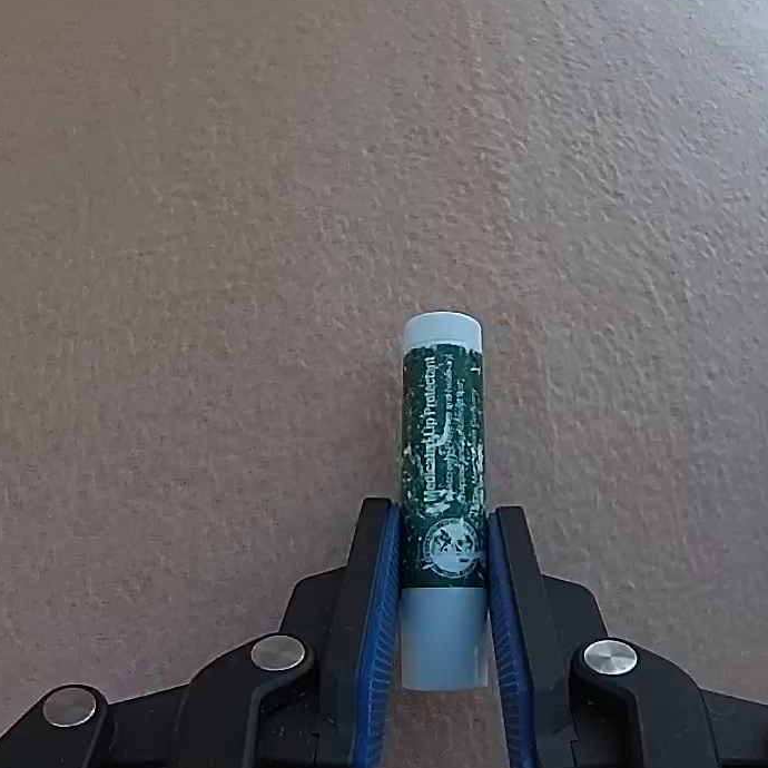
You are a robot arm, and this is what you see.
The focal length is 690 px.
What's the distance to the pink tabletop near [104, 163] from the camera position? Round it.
0.15 m.
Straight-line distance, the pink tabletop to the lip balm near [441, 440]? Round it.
0.10 m.
